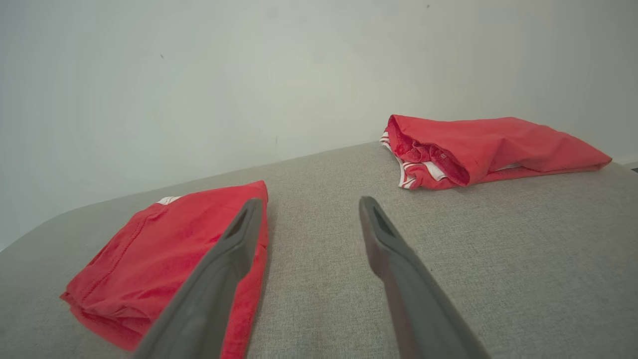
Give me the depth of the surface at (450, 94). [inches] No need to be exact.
22 in
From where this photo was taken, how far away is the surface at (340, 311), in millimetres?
185 mm
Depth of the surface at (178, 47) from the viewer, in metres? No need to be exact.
0.52 m
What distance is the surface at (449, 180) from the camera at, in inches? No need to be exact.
11 in
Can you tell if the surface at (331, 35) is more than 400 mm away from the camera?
yep
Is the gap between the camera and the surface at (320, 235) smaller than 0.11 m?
nope
